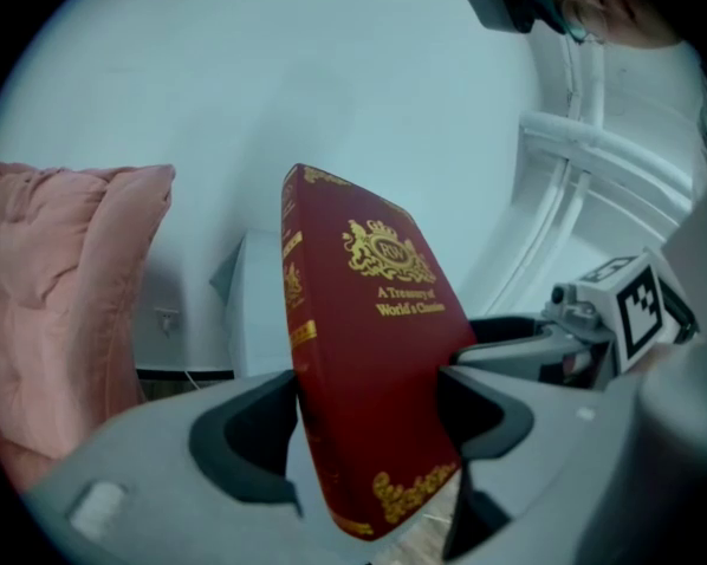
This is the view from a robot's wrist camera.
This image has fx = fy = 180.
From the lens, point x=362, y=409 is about 78 mm away.
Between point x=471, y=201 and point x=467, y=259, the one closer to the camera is point x=471, y=201.
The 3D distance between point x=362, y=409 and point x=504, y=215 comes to 1874 mm.
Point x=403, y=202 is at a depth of 655 mm.
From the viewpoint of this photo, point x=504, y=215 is 1227 mm away.
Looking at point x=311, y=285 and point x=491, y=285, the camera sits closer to point x=311, y=285.
